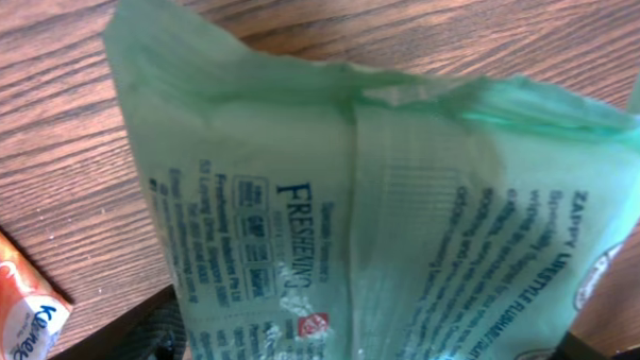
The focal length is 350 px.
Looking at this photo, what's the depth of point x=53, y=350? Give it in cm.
19.4
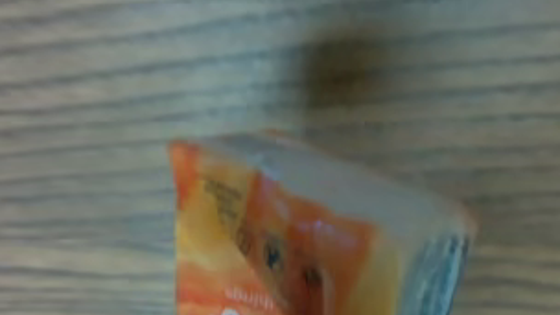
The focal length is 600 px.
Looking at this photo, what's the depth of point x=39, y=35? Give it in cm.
20.1
